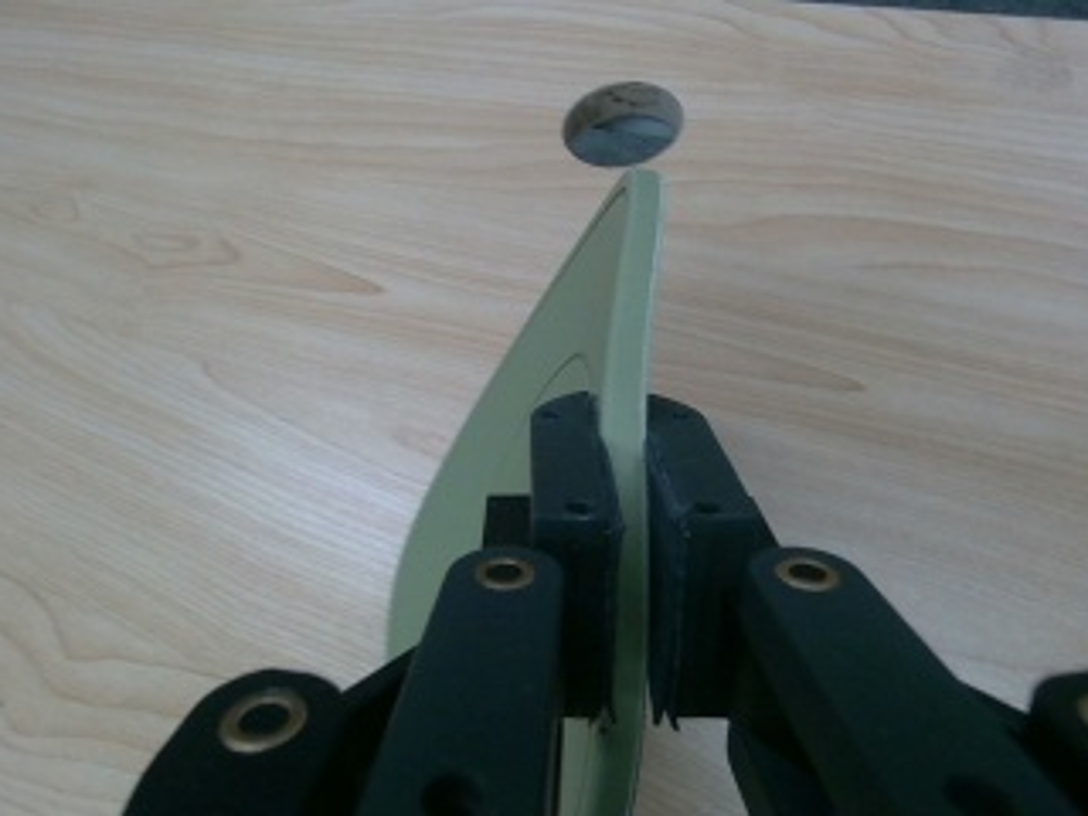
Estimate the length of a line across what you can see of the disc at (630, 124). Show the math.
True size ≈ 4.9 cm
Edges: (566, 124), (681, 124)
Size in the image = 681 - 566 = 115 px
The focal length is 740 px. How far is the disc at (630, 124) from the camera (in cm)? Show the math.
Depth = focal length × true size / size in the image = 740 × 4.9 / 115 = 31.5 cm
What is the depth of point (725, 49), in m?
0.315
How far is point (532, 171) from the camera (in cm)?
30.3
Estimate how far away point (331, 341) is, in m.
0.280
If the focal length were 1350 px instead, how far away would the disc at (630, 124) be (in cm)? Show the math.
Depth = focal length × true size / size in the image = 1350 × 4.9 / 115 = 57.5 cm
